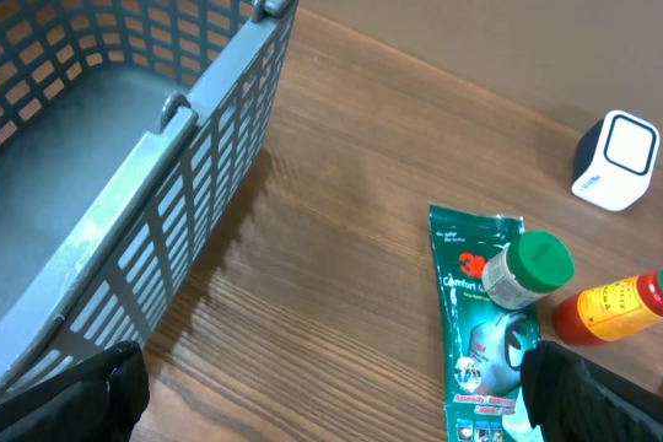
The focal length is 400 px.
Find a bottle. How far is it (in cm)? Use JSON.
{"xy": [615, 308], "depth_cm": 41.1}
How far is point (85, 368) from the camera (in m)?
0.076
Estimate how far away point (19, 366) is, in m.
0.135
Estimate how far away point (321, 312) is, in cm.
43.7
